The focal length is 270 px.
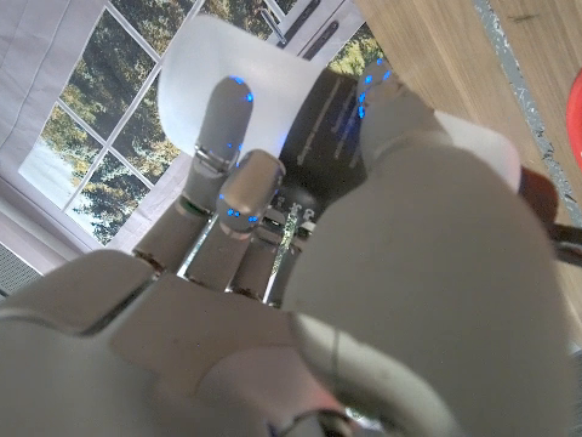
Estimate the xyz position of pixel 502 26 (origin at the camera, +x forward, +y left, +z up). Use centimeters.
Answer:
(25.1, -17.3, 14.7)

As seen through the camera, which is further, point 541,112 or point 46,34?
point 46,34

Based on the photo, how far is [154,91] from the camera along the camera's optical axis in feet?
1.639

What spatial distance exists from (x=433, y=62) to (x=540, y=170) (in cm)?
17.2

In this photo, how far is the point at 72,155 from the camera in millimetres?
538

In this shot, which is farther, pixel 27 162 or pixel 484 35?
pixel 27 162

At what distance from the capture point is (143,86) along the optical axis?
0.495 metres

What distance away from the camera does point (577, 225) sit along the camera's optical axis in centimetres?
34.6

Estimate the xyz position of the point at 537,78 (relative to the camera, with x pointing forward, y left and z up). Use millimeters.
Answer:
(257, -205, 108)

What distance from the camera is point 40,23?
44.6 cm

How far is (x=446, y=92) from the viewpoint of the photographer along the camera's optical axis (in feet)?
1.314

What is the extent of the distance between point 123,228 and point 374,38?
623 millimetres

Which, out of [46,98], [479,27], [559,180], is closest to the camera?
[479,27]

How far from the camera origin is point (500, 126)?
34.6cm

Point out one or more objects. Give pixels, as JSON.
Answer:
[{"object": "oil cruet", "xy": [337, 115]}]

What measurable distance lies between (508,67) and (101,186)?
68.4 cm

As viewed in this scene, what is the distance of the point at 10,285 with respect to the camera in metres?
1.068

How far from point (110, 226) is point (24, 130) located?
0.795 ft
